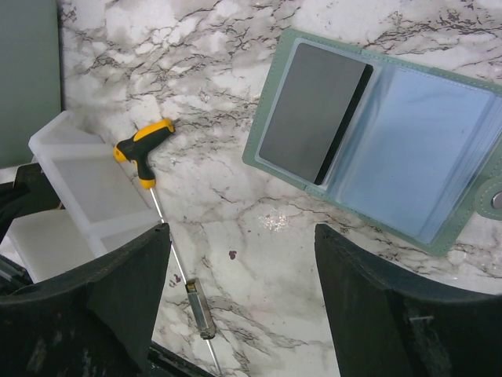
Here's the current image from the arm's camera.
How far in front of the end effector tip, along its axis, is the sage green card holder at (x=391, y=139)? about 7.4 cm
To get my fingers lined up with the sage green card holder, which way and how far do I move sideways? 9.7 cm right
